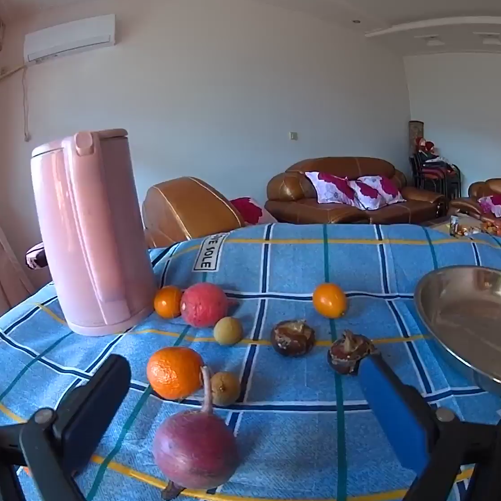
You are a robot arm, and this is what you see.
In the image, which direction should the tall pink kettle be nudged to increase its distance from the small orange @ (172, 367), left or right?
(A) left
(B) right
Answer:
A
Compared with the tall pink kettle, does the small orange @ (172, 367) have more room between it and the photo's top edge?
(A) yes
(B) no
Answer:
A
Which object has less sideways clearance from the picture's right border, the small orange @ (172, 367) or the tall pink kettle?
(A) the small orange
(B) the tall pink kettle
Answer:
A
A scan reads the image's pixels row by row starting from the top. Which does it reach first, the small orange @ (172, 367) or the tall pink kettle?
(A) the tall pink kettle
(B) the small orange
Answer:
A
